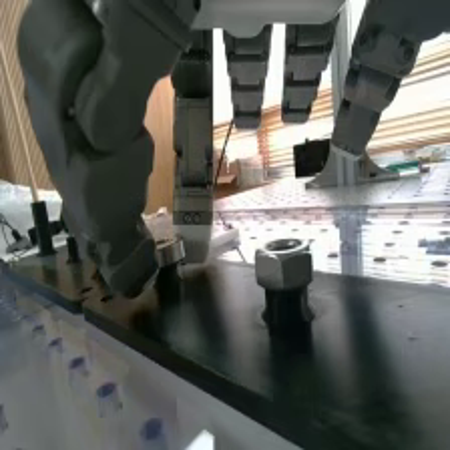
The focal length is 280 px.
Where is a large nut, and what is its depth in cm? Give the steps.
Position in the image: (284, 264)
Endpoints: (256, 265), (310, 265)
Size in the image = 310 - 256 = 54 px
Real size ≈ 1.7 cm
Distance from the camera = focal length · real size / size in the image = 280 · 1.7 / 54 = 8.8 cm
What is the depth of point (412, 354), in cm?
6.8
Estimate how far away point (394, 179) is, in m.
0.42
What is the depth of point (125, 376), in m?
0.09
